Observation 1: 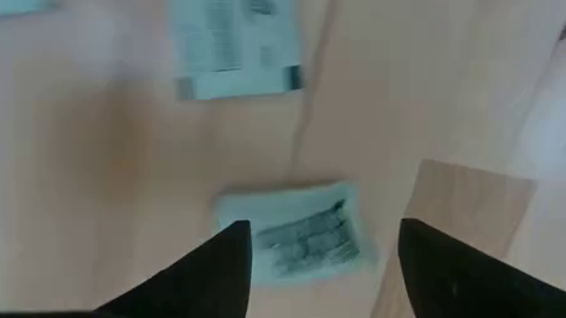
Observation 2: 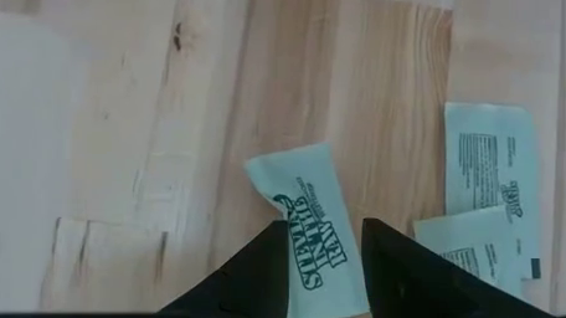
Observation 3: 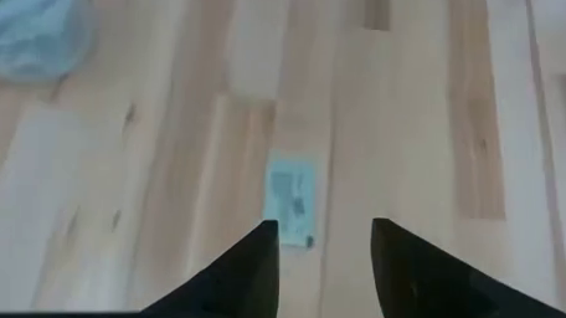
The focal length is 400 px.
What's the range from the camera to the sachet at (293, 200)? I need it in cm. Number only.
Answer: 27.7
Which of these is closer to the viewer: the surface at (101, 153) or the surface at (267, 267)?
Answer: surface at (267, 267)
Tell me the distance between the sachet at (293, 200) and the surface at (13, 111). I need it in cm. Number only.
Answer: 20.7
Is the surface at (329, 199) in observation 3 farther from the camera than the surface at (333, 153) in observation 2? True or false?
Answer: True.
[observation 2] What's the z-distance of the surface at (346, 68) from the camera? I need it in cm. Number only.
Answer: 14.5
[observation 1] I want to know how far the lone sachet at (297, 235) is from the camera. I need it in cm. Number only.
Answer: 13.1
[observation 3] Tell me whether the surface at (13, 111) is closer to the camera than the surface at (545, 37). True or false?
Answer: True.
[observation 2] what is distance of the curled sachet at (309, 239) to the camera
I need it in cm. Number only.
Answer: 13.3
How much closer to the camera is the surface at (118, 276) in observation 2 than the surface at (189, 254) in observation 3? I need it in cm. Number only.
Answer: 12.9
